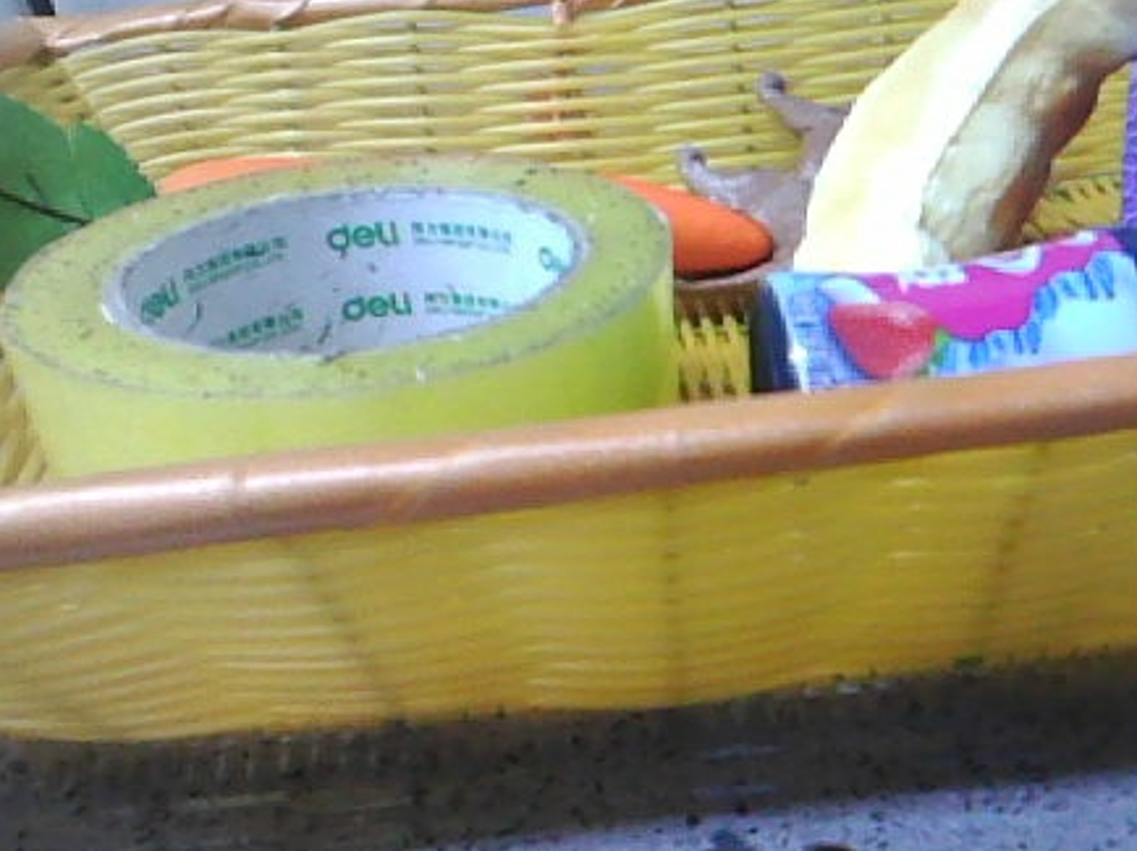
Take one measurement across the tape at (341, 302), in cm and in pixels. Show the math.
True span: about 10.4 cm
Opposite edges: (2, 341), (668, 266)
Apparent span = sqrt((668 - 2)^2 + (341 - 266)^2) = 670 px
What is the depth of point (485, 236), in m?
0.259
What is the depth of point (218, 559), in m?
0.150
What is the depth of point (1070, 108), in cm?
28.3
